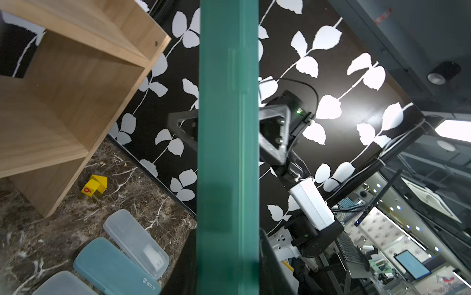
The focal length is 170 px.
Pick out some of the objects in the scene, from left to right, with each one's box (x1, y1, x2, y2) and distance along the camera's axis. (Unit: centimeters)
- wooden shelf: [0, 0, 149, 68], 19.2 cm
- yellow block: [81, 179, 100, 196], 48.4 cm
- yellow block: [90, 175, 107, 194], 52.3 cm
- clear plastic case: [103, 209, 169, 280], 48.1 cm

